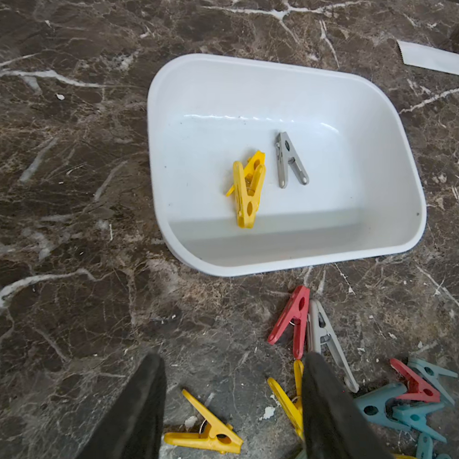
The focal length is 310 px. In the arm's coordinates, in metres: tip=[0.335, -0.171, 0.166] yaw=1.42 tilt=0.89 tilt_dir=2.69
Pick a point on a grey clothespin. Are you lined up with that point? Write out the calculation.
Grey clothespin: pixel (323, 338)
Going straight down, the gripper lands at: (160, 345)
Error right in the image ≈ 0.139 m
Error up in the image ≈ 0.003 m
Image right, in the arm's axes = (cos(yaw), sin(yaw)) = (cos(1.42), sin(1.42)) = (0.150, 0.989)
Image up, in the arm's axes = (-sin(yaw), cos(yaw)) = (-0.989, 0.150)
Move = error right * image right + error up * image up = 0.139 * (0.150, 0.989) + 0.003 * (-0.989, 0.150) = (0.018, 0.138) m
New position = tip + move = (0.335, -0.171) + (0.018, 0.138) = (0.353, -0.033) m
Distance to move = sqrt(0.018^2 + 0.138^2) = 0.139 m
Lined up (within 0.02 m)? 0.139 >= 0.02, so no
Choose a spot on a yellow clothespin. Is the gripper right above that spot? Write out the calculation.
Yellow clothespin: pixel (216, 439)
Going straight down, the gripper lands at: (160, 345)
Error right in the image ≈ 0.042 m
Error up in the image ≈ -0.057 m
Image right, in the arm's axes = (cos(yaw), sin(yaw)) = (cos(1.42), sin(1.42)) = (0.150, 0.989)
Image up, in the arm's axes = (-sin(yaw), cos(yaw)) = (-0.989, 0.150)
Move = error right * image right + error up * image up = 0.042 * (0.150, 0.989) + (-0.057) * (-0.989, 0.150) = (0.063, 0.033) m
New position = tip + move = (0.335, -0.171) + (0.063, 0.033) = (0.398, -0.138) m
Distance to move = sqrt(0.063^2 + 0.033^2) = 0.071 m
Lined up (within 0.02 m)? 0.071 >= 0.02, so no
